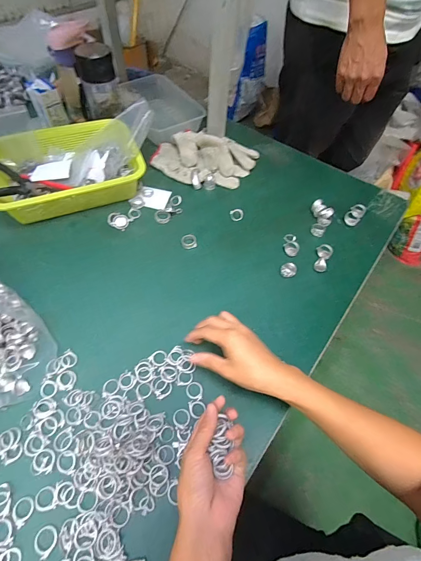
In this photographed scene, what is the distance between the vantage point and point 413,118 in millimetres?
1333

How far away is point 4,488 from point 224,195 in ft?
1.85

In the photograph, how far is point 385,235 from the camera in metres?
0.59

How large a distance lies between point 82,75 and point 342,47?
504 mm

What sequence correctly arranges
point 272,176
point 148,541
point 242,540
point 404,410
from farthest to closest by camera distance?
point 404,410 > point 272,176 > point 242,540 > point 148,541

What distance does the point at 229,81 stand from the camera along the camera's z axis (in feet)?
2.10

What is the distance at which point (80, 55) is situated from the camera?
1.856 feet

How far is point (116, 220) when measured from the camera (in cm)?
56.9

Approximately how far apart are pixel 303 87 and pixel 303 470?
1.13 m

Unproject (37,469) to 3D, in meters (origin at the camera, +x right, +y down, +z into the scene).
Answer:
(-0.203, 0.222, 0.364)

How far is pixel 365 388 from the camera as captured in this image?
1225mm

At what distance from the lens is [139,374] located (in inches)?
16.81

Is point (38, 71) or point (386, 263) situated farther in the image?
point (386, 263)

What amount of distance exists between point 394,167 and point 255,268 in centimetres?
121.7

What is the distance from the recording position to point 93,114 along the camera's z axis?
25.07 inches

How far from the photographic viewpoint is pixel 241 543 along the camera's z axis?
44.7 cm

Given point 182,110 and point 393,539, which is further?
point 182,110

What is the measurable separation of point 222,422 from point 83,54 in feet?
2.16

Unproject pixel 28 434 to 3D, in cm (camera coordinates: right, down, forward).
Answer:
(-22.5, 19.1, 38.4)

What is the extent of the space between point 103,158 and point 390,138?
1.20 metres

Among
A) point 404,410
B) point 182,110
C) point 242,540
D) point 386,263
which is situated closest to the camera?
point 242,540

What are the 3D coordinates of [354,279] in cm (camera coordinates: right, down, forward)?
(24.7, -0.2, 53.0)

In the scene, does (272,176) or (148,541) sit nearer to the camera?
(148,541)
